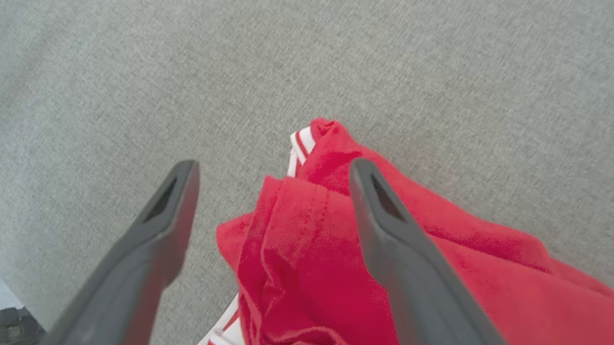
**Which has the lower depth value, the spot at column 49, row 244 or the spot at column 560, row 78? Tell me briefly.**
The spot at column 560, row 78 is closer to the camera.

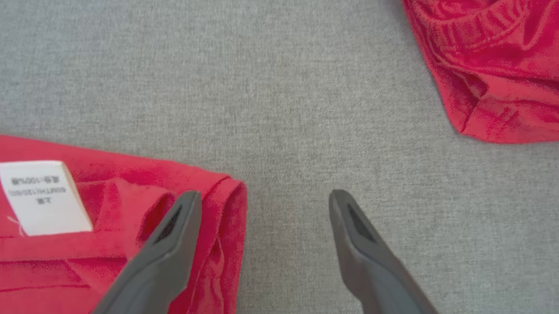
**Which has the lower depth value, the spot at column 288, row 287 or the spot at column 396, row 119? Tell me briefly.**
The spot at column 288, row 287 is closer to the camera.

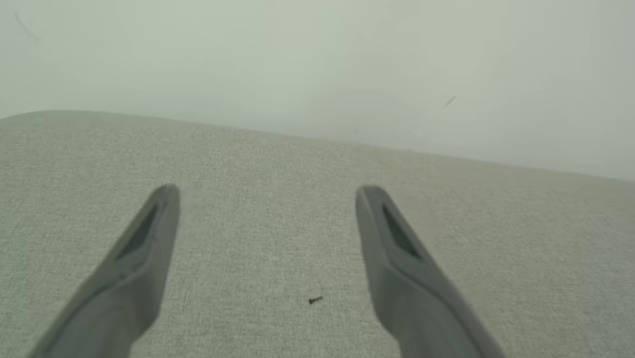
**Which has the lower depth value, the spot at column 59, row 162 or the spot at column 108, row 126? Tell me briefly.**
The spot at column 59, row 162 is closer to the camera.

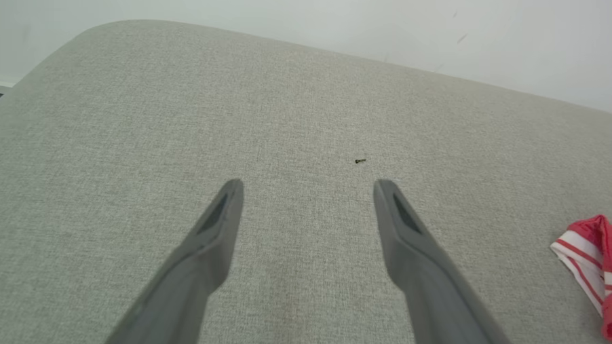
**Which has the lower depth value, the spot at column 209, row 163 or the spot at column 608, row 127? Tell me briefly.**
The spot at column 209, row 163 is closer to the camera.

